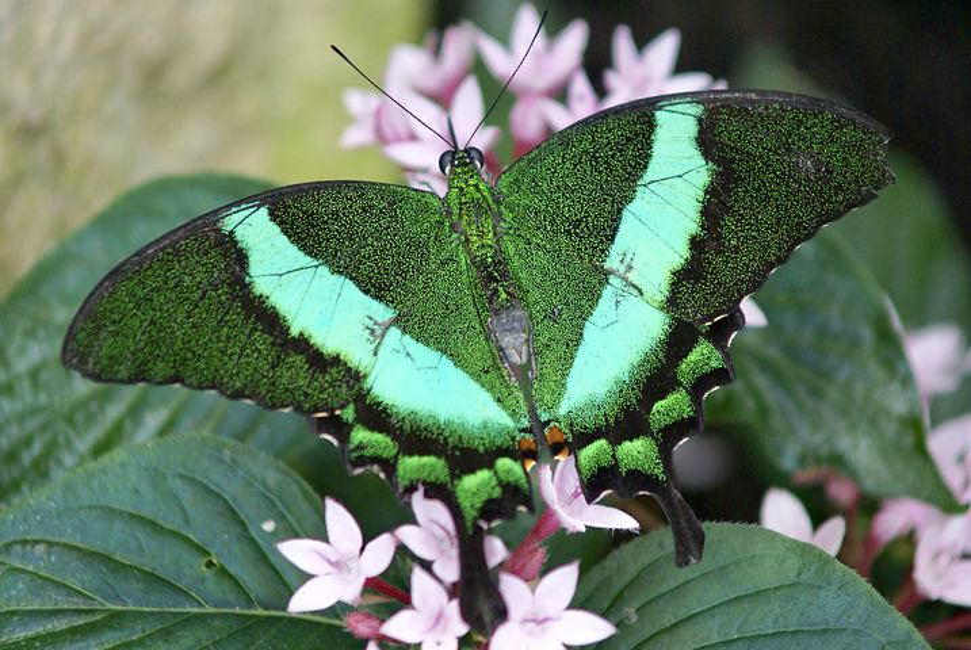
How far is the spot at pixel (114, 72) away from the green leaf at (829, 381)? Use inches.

Roughly 4.2 inches.

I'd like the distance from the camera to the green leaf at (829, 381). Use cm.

Roughly 19.9 centimeters.

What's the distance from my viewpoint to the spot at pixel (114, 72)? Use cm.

Roughly 23.3 centimeters.

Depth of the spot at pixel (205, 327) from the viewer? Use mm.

Roughly 161 millimeters.

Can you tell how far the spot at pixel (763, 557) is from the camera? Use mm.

Roughly 160 millimeters.

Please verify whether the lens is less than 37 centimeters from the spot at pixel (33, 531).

Yes.

